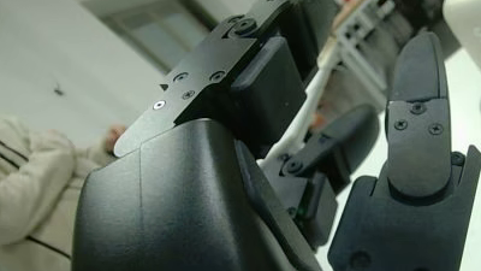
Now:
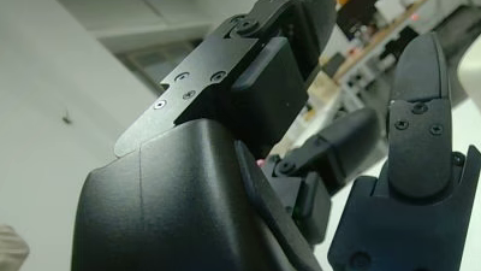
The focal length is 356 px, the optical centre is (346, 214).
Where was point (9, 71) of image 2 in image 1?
out of view
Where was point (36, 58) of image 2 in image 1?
[21, 28]
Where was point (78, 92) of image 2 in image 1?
[67, 61]
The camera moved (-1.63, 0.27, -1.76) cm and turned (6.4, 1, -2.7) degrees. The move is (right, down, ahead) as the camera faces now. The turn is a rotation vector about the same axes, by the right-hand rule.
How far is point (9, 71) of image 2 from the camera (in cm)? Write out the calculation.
In image 1: out of view, so can't triangulate
Estimated depth ≈ 247.8 cm
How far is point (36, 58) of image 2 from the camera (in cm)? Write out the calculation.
In image 1: (21, 28)
Lens distortion: too large to triangulate
Estimated depth ≈ 265.6 cm
